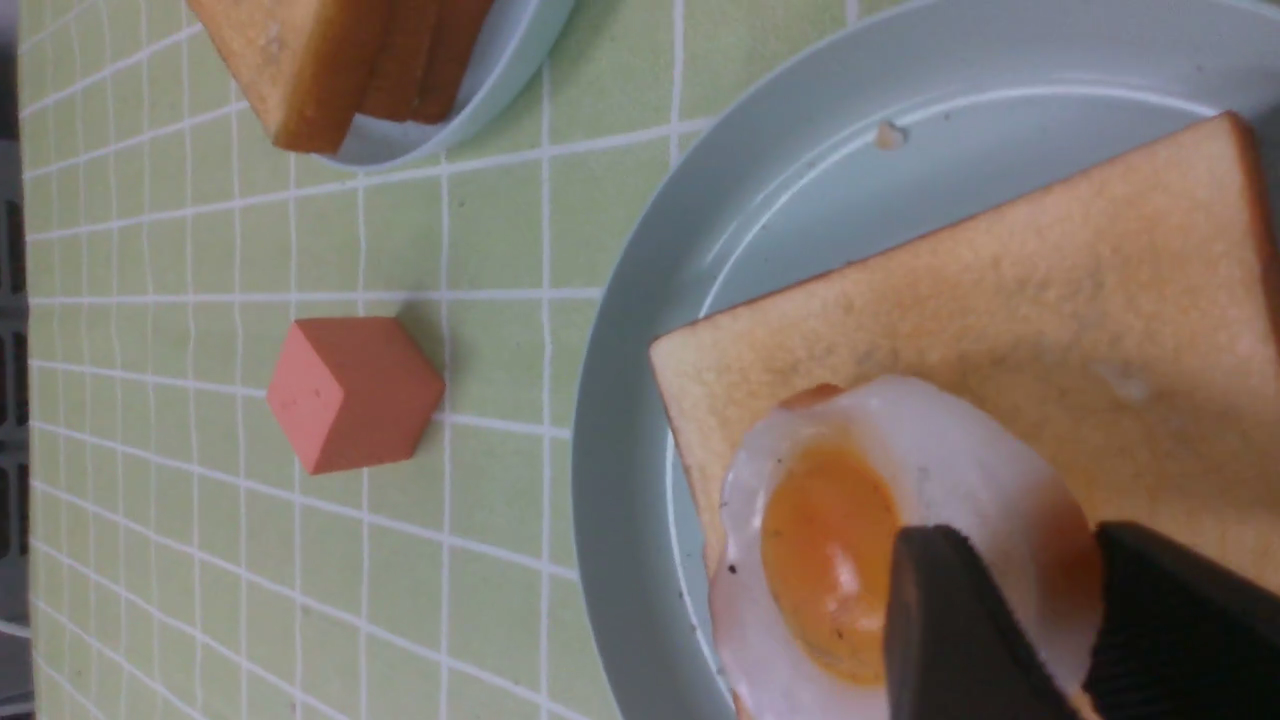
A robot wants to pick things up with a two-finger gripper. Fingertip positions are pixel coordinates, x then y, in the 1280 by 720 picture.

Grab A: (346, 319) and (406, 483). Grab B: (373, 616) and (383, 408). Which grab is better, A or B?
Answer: A

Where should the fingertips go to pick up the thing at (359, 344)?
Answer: [[364, 262], [403, 519]]

